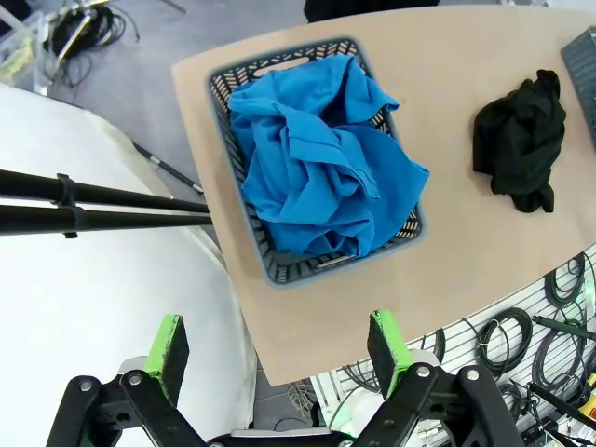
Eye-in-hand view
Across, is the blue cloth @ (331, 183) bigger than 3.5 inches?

Yes

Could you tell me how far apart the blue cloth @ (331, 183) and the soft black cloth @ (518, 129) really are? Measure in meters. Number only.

0.369

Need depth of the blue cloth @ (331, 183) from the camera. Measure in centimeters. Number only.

38.4

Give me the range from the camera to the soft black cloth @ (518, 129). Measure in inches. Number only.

18.8

